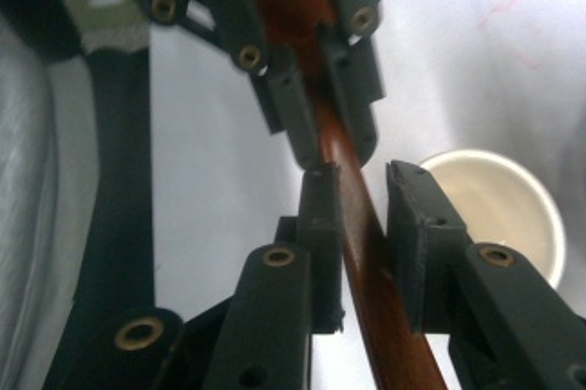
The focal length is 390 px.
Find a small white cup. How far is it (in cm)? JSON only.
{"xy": [500, 199], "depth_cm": 15.4}
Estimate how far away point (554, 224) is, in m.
0.14
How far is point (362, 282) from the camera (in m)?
0.09
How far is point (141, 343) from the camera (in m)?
0.06
